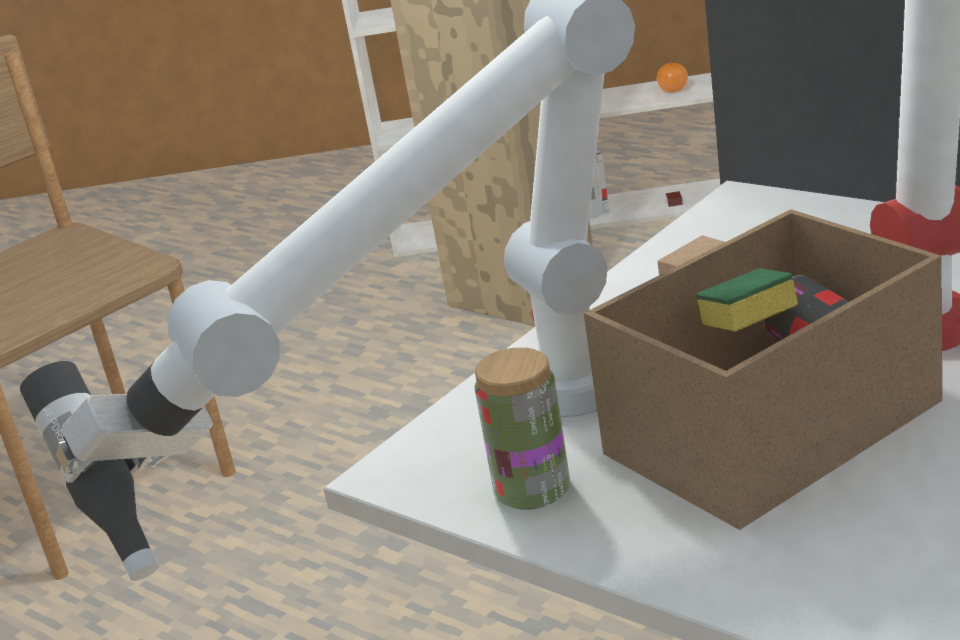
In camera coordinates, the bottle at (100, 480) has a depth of four feet.
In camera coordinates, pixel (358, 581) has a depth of eight feet.
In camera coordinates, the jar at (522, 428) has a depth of five feet.
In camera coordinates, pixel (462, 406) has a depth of five feet.
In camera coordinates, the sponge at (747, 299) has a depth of five feet.
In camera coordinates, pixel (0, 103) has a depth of nine feet.
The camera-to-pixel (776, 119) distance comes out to seven feet.
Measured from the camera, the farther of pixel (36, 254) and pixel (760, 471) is pixel (36, 254).
